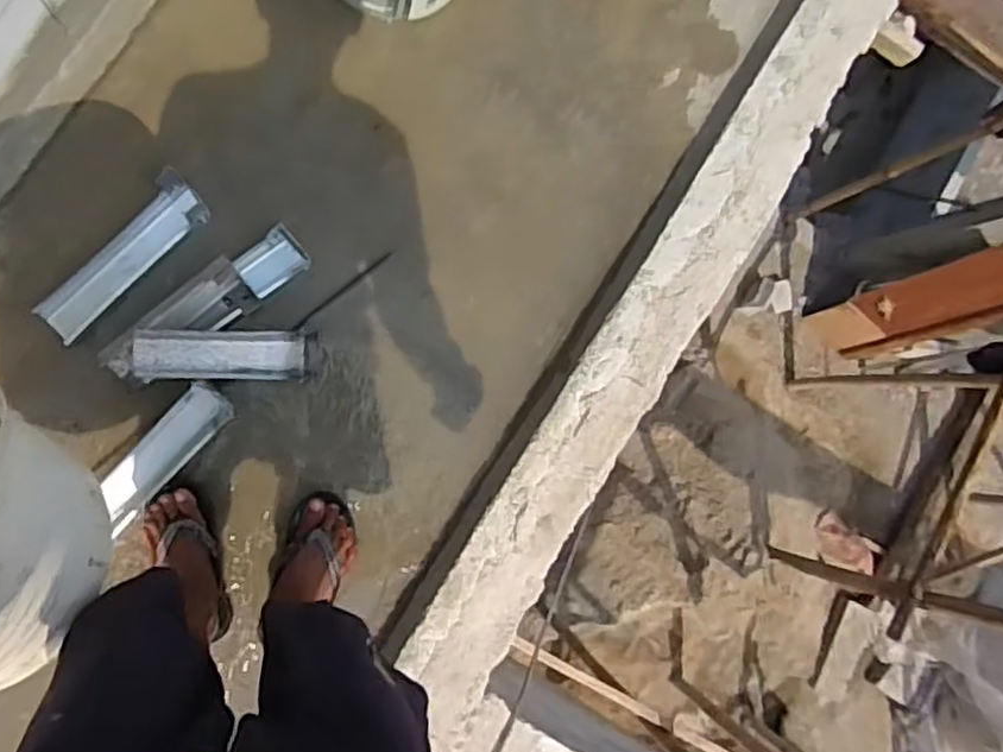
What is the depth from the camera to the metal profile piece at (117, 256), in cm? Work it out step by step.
Opposite edges: (47, 325), (193, 190)
Real size across the view ≈ 31.1 cm
Size in the image = √((193 - 47)² + (325 - 190)²) = 199 px
Focal length ≈ 760 px
Depth = focal length × real size / size in the image = 760 × 31.1 / 199 = 118.8 cm
